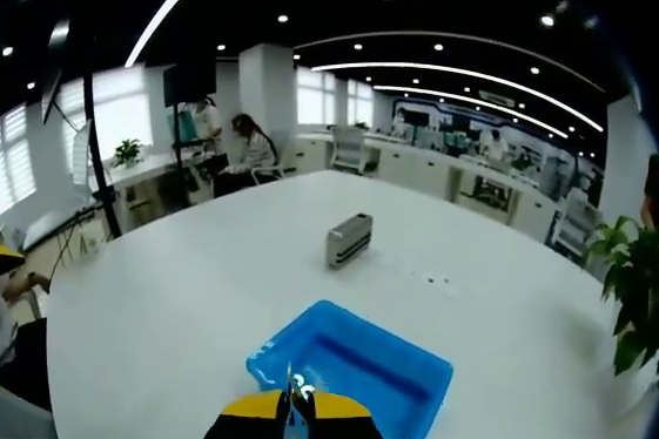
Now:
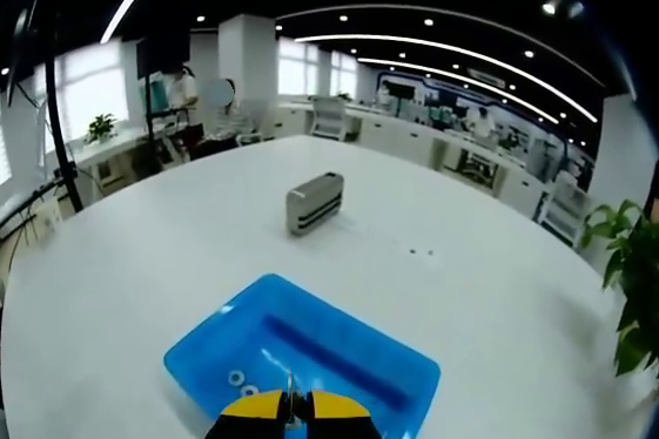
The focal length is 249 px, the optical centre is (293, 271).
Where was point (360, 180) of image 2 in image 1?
[386, 217]
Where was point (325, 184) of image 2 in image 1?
[358, 224]
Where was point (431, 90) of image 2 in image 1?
[445, 115]
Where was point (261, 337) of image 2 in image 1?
[313, 351]
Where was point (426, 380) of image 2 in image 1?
[442, 378]
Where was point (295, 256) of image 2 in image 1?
[335, 287]
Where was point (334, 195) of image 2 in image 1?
[365, 233]
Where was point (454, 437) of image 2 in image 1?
[467, 428]
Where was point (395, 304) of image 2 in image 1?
[418, 325]
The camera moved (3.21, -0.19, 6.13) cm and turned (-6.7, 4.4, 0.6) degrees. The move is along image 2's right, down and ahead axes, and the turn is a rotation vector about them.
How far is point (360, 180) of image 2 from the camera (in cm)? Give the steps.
In image 1: (386, 217)
Lens distortion: too large to triangulate
Depth ≈ 55.4 cm
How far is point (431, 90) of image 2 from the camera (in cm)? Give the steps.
In image 1: (445, 115)
Lens distortion: too large to triangulate
Depth ≈ 350.3 cm
